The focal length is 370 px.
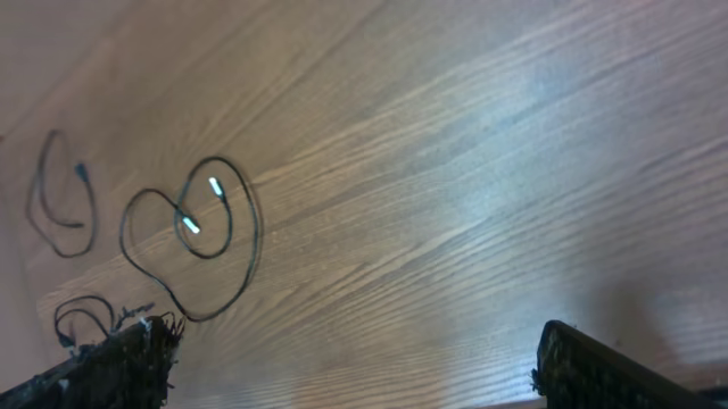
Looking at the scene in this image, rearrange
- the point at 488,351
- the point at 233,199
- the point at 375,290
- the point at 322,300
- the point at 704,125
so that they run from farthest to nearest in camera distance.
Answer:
the point at 233,199 → the point at 322,300 → the point at 375,290 → the point at 488,351 → the point at 704,125

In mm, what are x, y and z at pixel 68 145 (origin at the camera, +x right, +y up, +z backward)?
(-583, 113, -729)

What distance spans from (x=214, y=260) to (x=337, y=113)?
0.997 ft

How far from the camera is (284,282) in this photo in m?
0.52

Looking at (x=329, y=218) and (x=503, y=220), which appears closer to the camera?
(x=503, y=220)

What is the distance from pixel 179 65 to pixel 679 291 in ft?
2.28

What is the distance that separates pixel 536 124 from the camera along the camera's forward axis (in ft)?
1.21

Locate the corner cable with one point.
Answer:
(47, 194)

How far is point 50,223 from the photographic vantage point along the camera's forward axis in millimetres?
775

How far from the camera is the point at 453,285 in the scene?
16.29 inches

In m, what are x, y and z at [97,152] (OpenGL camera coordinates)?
(-0.496, 0.094, -0.689)

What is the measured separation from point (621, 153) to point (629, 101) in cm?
4.8

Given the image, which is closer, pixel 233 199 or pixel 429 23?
pixel 429 23

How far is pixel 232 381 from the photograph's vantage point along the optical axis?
57.2cm

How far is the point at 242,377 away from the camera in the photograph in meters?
0.56

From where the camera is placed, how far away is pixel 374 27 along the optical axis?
43.6 centimetres

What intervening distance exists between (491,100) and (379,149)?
136 mm

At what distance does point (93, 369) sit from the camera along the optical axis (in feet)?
0.22
